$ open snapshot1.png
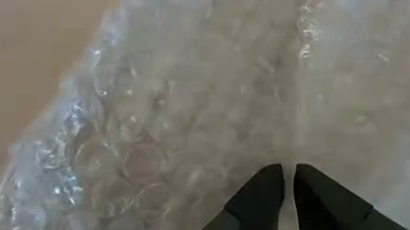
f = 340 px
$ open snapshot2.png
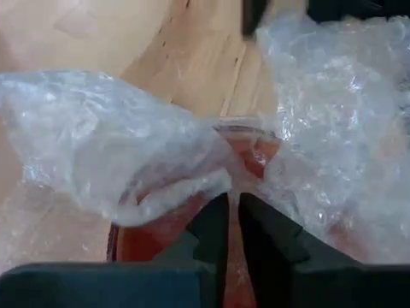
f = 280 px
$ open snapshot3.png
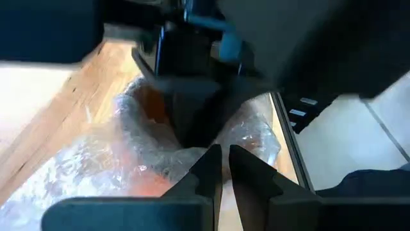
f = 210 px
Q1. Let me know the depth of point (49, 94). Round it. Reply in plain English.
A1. Roughly 21cm.

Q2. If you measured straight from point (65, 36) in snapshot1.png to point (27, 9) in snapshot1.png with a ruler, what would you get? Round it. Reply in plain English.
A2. About 1cm, straight-line.

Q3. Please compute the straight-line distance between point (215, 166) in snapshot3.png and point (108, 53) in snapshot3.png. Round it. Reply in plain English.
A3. It's about 27cm.

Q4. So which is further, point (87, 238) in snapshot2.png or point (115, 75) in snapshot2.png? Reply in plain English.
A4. My answer is point (115, 75) in snapshot2.png.

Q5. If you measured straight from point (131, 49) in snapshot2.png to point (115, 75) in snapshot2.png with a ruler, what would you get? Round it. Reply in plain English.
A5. They're about 4cm apart.

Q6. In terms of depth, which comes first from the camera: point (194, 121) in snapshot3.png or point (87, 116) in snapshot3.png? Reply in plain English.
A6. Point (194, 121) in snapshot3.png.

